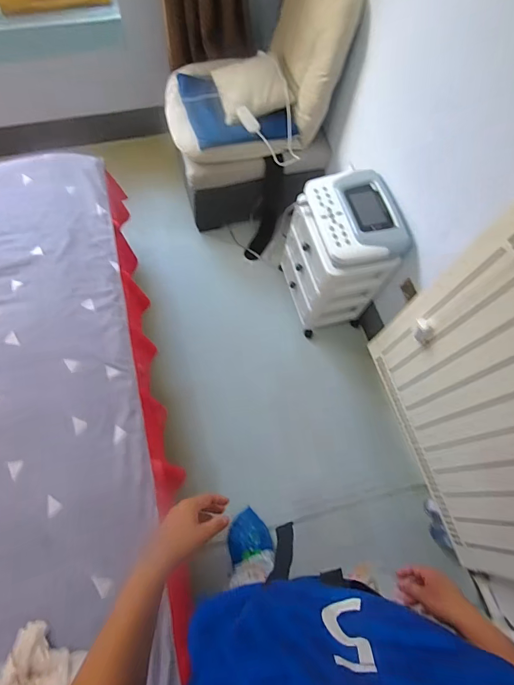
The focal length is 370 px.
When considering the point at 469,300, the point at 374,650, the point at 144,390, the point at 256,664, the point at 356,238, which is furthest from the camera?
the point at 356,238

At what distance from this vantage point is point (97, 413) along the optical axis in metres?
0.907

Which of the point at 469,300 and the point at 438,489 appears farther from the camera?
the point at 438,489

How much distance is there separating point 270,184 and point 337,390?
0.914 metres

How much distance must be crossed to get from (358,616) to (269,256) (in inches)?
57.24

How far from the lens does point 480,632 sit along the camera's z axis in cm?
51.2

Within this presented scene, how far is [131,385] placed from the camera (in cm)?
96.2

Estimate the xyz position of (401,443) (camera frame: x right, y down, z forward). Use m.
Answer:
(0.529, 0.372, 1.435)

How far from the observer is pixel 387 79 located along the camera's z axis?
1.176 metres

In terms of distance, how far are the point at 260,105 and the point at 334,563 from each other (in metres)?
1.672

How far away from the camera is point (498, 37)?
33.97 inches

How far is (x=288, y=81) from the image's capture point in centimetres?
138.4

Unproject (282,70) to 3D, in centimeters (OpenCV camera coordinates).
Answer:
(9.3, -104.6, 139.8)

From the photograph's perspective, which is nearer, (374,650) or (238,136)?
(374,650)

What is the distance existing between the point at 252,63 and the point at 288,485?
1687 millimetres

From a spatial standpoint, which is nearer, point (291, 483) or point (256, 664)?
point (256, 664)

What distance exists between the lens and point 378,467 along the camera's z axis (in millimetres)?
1431

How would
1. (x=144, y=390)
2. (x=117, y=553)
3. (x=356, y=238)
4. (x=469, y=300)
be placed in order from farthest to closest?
(x=356, y=238), (x=144, y=390), (x=469, y=300), (x=117, y=553)

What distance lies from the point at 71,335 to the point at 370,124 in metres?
1.200

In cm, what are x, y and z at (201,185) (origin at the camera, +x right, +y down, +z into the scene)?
(-23.0, -64.3, 147.5)

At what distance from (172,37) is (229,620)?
189.1cm

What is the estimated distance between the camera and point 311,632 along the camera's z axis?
0.330 metres

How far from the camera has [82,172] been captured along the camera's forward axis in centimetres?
119.2
